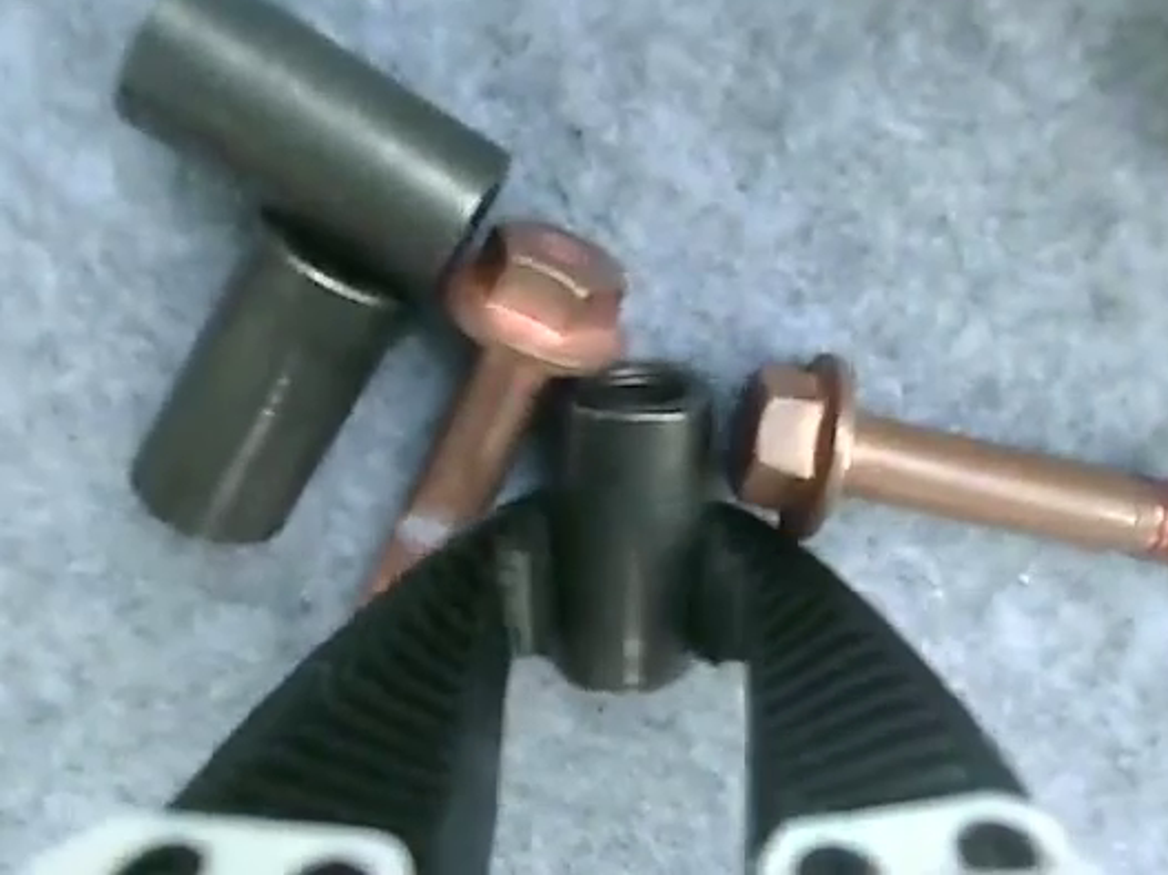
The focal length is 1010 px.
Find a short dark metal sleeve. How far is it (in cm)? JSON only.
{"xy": [229, 78], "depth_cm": 9.5}
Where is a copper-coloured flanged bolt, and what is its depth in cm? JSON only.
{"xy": [810, 448], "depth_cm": 11.3}
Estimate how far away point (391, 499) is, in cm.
12.3
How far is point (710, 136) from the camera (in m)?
0.110
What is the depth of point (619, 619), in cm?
10.9
